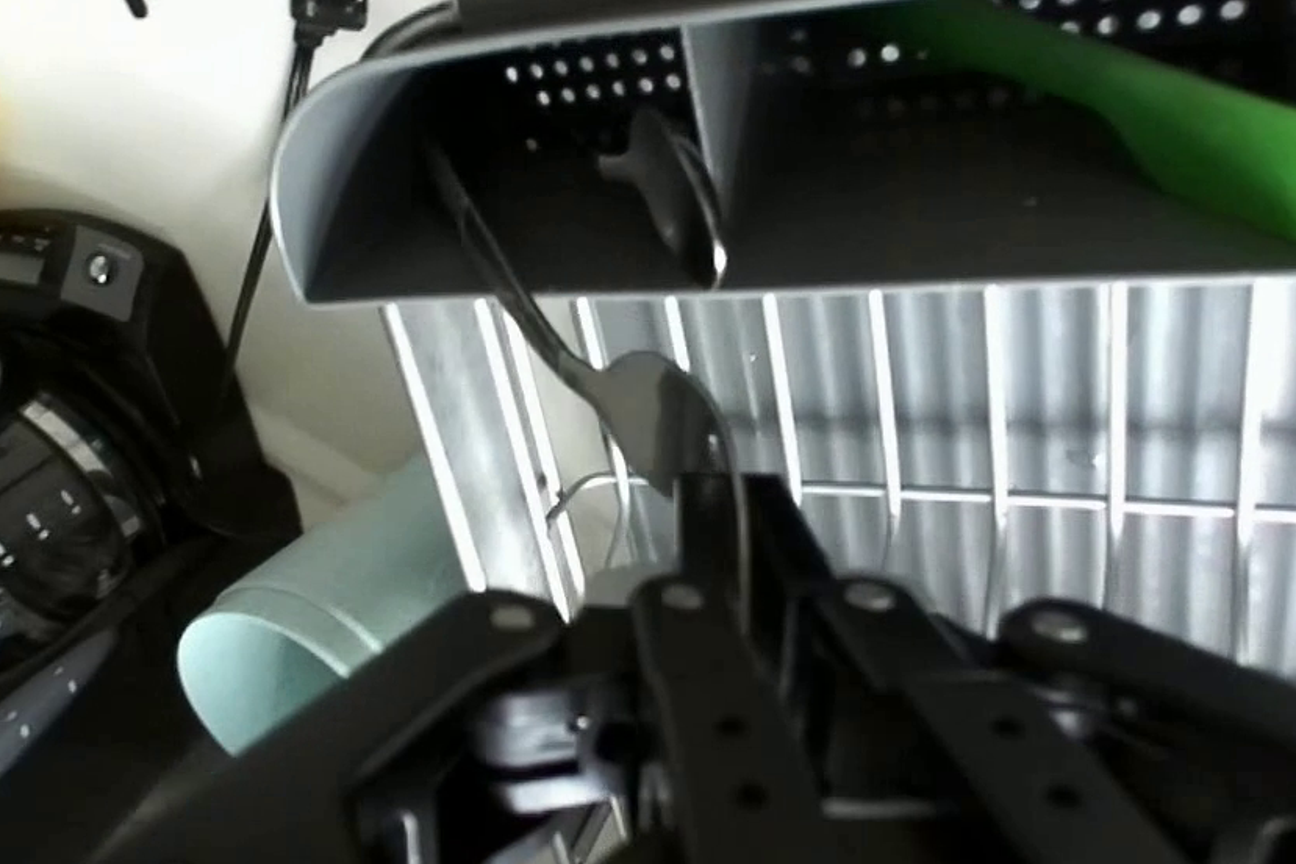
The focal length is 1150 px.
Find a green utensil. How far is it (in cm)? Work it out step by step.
Location: (1278, 152)
Edge pixels: (1179, 197), (1215, 82)
Apparent span = √((1215 − 1179)² + (197 − 82)²) = 121 px
Physical span ≈ 2.2 cm
Depth = focal length × physical span ÷ apparent span = 1150 × 2.2 ÷ 121 = 20.9 cm
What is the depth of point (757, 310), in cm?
36.2
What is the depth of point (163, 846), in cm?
9.0
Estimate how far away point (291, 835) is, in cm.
9.0
